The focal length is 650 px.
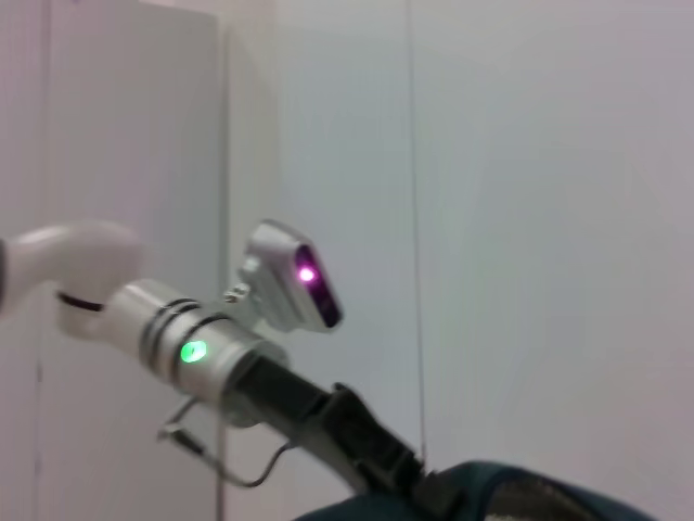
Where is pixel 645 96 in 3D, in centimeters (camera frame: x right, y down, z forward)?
(19.5, -11.2, 44.5)

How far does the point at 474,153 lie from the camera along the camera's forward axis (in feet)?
2.020

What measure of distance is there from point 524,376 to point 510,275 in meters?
0.090

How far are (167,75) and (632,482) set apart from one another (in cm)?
124.6

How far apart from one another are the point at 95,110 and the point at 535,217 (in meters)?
1.123

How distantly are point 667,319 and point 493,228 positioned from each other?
7.36 inches

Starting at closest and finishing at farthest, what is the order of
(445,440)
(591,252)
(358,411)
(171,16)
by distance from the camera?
(358,411) < (591,252) < (445,440) < (171,16)

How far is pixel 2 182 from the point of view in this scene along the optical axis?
53.26 inches

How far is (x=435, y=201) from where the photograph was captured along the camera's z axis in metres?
0.685

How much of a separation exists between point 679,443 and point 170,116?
4.036 ft

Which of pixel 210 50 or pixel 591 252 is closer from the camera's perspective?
pixel 591 252

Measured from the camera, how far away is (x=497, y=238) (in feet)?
1.976

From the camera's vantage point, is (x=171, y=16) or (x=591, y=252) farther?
(x=171, y=16)

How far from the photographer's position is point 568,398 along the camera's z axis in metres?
0.540

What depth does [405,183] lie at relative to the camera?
0.734 meters

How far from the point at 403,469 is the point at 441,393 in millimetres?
367

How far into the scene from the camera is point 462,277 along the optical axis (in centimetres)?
65.4

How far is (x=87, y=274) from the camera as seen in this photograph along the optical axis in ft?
1.622

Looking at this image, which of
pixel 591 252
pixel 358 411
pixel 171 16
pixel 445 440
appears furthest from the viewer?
pixel 171 16

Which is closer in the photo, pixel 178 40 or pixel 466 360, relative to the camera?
pixel 466 360

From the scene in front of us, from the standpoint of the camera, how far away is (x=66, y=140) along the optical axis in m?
1.383

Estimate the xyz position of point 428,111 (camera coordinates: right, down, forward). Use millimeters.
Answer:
(76, -156, 678)

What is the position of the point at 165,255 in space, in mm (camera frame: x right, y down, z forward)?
(-409, -16, 1423)
